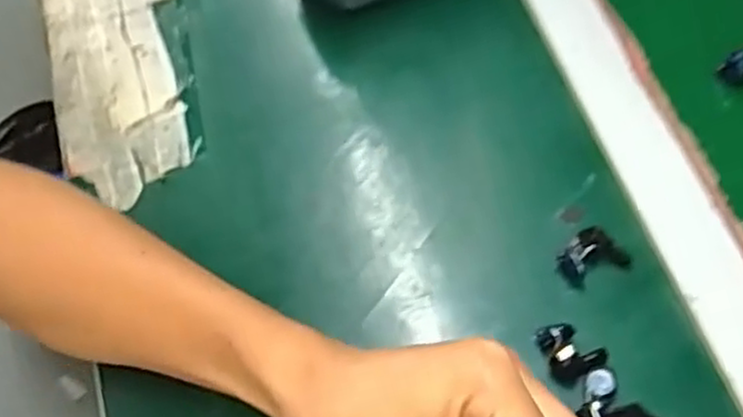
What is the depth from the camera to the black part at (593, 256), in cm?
38.7
